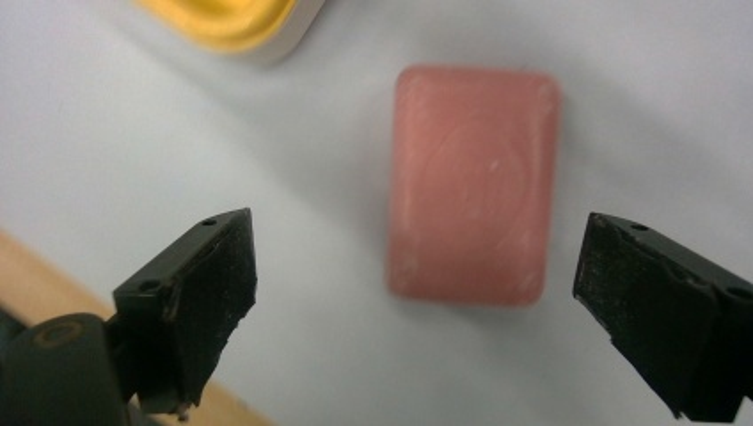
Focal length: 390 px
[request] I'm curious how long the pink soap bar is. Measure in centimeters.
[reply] roughly 7.6 cm
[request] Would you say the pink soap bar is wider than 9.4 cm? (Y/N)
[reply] N
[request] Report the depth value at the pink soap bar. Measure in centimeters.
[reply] roughly 12.3 cm
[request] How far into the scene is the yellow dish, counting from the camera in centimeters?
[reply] roughly 11.5 cm
